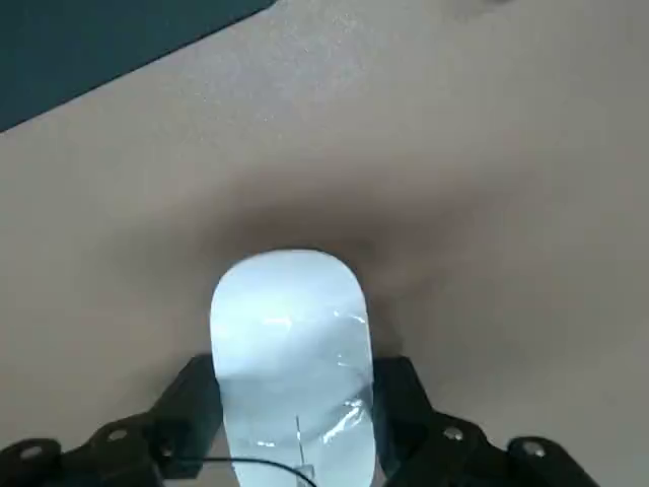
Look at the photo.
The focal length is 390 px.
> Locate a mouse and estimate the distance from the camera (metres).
<288, 326>, 0.13 m
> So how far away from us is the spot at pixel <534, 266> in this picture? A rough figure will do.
0.15 m
